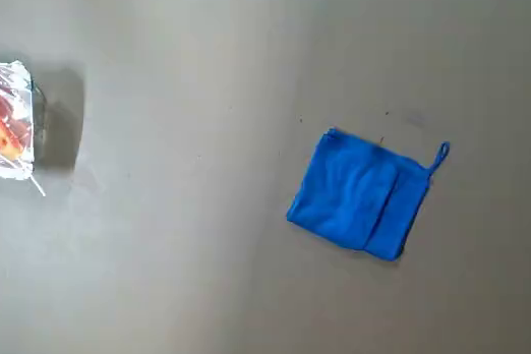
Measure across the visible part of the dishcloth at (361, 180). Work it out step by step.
Physical size ≈ 17.2 cm
Endpoints: (311, 158), (420, 206)
Size in the image = √((420 - 311)² + (206 - 158)²) = 119 px
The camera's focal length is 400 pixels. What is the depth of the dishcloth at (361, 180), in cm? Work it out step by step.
Distance = focal length × physical size / size in the image = 400 × 17.2 / 119 = 57.8 cm
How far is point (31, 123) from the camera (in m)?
0.543
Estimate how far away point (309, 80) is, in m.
0.553
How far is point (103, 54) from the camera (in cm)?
55.6
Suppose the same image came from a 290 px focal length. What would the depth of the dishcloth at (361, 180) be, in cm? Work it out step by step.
Distance = focal length × physical size / size in the image = 290 × 17.2 / 119 = 41.9 cm
